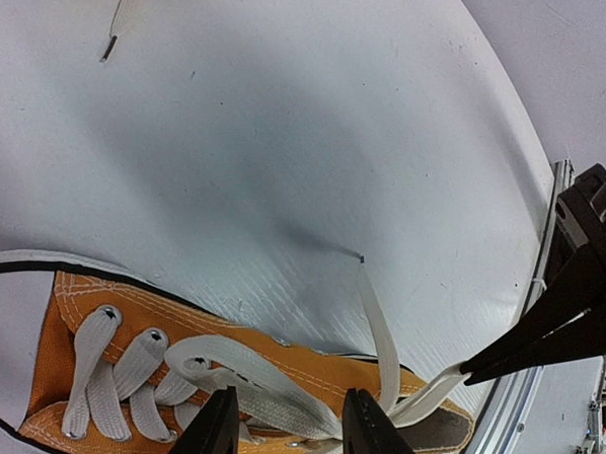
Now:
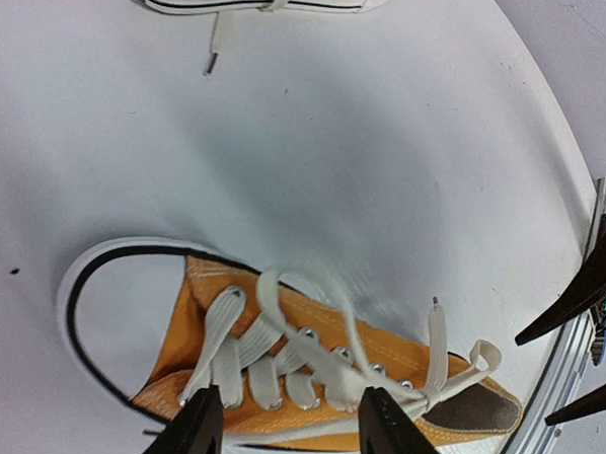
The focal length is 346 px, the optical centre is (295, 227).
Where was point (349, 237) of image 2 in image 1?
[264, 236]
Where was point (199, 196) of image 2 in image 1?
[88, 197]
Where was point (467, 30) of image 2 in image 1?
[413, 7]
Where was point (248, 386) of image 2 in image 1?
[132, 419]
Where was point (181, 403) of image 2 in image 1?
[68, 436]
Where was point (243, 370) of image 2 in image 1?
[123, 402]
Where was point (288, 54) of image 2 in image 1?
[198, 32]
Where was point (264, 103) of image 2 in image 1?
[167, 88]
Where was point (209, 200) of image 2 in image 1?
[100, 201]
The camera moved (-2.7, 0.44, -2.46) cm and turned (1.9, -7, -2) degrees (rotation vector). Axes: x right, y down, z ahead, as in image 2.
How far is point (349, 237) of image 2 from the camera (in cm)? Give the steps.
Same point in image 1: (264, 236)
Lens distortion: small
With the camera's turn undone = (264, 236) rotated by (-1.9, 7, 2) degrees = (306, 247)
Disparity in x = 306 − 349 = -43 px
Pixels from centre = 306 − 295 = 11 px
Depth = (focal length × move right − pixels from centre × move ahead) ÷ disparity = (346 × (-2.7) − 11 × (-2.46)) ÷ (-43) = (-934.2 − (-27.06)) ÷ (-43) = -907.14 ÷ (-43) = 21.1 cm
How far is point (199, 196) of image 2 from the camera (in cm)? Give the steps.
Same point in image 1: (88, 197)
Lens distortion: too large to triangulate
Estimated depth ≈ 17.7 cm
